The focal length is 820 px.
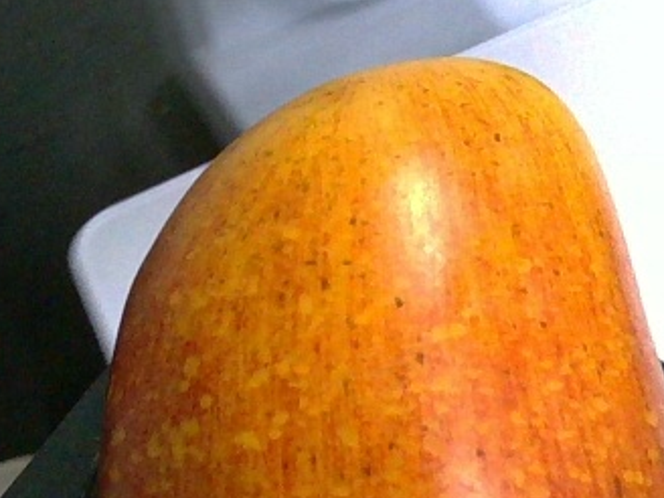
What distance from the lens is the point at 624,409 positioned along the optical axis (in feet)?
0.219

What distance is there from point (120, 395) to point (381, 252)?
2.7 cm

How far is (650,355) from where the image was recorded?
0.075m

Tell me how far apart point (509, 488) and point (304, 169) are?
1.24 inches

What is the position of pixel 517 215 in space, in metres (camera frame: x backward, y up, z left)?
(-0.071, 0.003, -0.016)

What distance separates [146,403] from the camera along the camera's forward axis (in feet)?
0.225

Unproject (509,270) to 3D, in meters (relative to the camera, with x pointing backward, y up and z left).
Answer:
(-0.069, -0.002, -0.015)

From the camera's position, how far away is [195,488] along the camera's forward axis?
0.065 meters

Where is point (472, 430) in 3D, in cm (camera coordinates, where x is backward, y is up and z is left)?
(-6.3, -1.4, -1.1)

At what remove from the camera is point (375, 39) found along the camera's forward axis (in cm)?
29.5

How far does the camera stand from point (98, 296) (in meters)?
0.273

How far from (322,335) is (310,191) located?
13 millimetres

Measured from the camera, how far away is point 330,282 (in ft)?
0.220

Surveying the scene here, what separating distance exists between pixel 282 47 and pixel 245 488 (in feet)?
1.154

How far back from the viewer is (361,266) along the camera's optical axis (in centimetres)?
6.7

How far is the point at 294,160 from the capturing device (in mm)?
73
